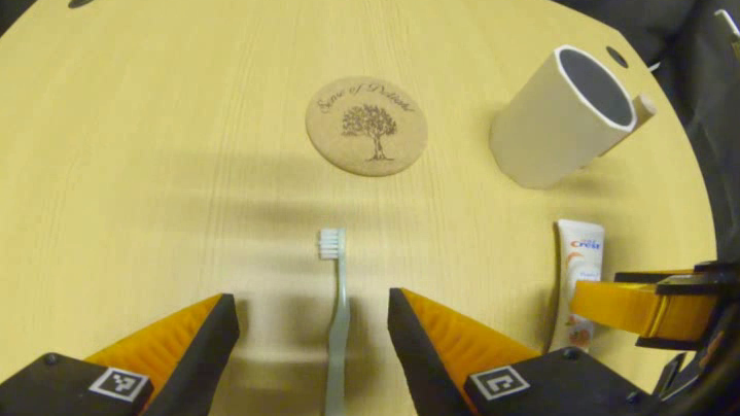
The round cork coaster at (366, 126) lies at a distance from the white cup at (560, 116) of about 0.125 metres.
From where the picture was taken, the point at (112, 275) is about 0.140 metres away.
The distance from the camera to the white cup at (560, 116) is 0.165 metres.
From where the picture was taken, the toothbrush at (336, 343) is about 0.161 metres away.
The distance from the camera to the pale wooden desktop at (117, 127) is 0.165 metres.
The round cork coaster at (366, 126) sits 0.209 metres from the camera.
